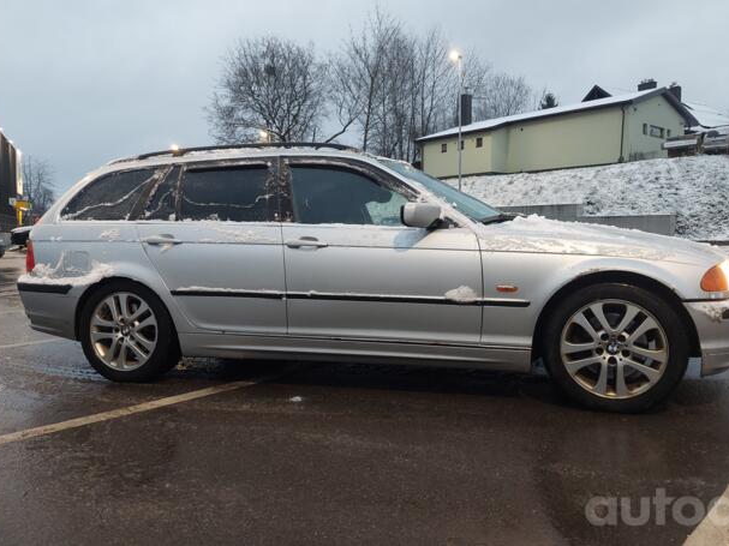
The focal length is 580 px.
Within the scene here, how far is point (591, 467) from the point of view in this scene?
2826mm

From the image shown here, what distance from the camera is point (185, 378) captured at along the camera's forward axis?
4552 mm

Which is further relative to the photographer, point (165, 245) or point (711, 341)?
point (165, 245)

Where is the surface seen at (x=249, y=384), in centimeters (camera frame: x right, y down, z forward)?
(-86, 83, 435)

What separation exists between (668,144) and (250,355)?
118 feet

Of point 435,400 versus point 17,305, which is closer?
point 435,400

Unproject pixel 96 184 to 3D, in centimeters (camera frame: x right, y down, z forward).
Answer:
(-213, -71, 468)

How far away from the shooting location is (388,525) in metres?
2.35

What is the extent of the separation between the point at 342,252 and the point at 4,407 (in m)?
2.45

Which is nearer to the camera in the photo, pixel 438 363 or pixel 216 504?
pixel 216 504

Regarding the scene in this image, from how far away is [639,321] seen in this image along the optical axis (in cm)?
344

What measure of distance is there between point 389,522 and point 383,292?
165cm

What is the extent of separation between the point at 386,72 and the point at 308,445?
4259 cm

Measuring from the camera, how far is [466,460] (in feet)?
9.62

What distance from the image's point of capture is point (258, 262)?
13.2 ft

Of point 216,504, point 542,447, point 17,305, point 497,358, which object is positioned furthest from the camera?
point 17,305

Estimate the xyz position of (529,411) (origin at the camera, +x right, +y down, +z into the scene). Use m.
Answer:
(1.03, 0.87, 3.64)

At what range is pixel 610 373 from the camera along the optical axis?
3.52 meters

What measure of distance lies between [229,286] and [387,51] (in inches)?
1641

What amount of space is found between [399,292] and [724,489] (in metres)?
1.99

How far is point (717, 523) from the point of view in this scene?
2.27 metres

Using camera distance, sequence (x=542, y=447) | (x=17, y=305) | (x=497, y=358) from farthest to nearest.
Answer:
(x=17, y=305) > (x=497, y=358) > (x=542, y=447)

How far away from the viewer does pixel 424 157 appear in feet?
151
